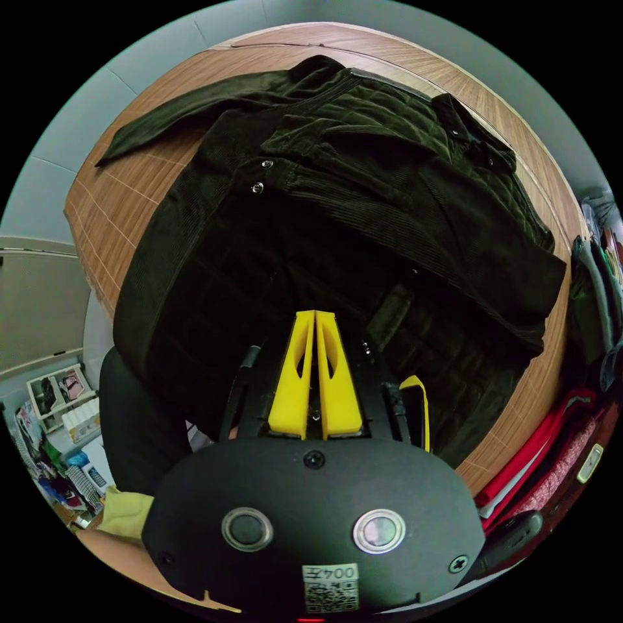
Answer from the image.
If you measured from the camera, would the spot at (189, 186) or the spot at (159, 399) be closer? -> spot at (189, 186)
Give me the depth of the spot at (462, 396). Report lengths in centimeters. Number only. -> 18.8
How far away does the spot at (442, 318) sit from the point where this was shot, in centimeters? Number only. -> 18.1
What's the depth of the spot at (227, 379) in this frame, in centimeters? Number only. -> 18.9
